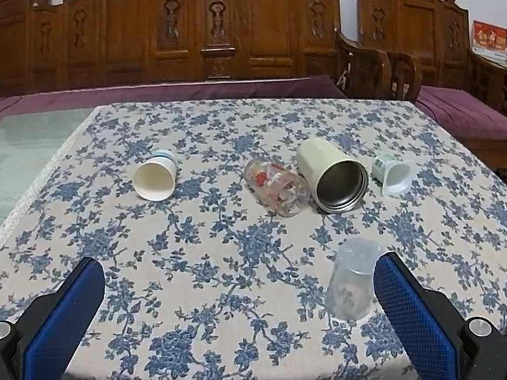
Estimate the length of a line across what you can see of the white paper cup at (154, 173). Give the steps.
True size ≈ 6.9 cm
Edge pixels: (134, 172), (176, 176)
Apparent size = sqrt((176 - 134)^2 + (176 - 172)^2) = 42 px
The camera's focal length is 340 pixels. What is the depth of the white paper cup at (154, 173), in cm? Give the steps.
Distance from the camera = focal length * true size / apparent size = 340 * 6.9 / 42 = 55.9 cm
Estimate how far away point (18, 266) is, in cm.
39.1
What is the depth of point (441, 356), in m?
0.062
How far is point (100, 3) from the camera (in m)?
1.443
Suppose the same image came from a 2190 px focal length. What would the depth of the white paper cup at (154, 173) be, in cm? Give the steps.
Distance from the camera = focal length * true size / apparent size = 2190 * 6.9 / 42 = 359.8 cm
